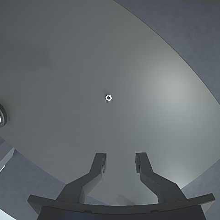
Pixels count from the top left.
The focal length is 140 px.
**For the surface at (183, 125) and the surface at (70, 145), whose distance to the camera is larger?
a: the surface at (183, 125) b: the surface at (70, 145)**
b

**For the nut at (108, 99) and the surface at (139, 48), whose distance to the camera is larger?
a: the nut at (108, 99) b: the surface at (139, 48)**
a

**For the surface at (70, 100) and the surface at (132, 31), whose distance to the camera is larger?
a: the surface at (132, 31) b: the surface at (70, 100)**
b

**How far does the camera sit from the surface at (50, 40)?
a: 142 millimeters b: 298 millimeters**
b

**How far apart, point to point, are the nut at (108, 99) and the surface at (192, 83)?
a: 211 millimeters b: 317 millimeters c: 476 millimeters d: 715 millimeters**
a

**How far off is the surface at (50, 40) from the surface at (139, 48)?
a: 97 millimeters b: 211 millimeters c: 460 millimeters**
b

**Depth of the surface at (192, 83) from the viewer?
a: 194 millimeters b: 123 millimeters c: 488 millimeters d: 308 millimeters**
d

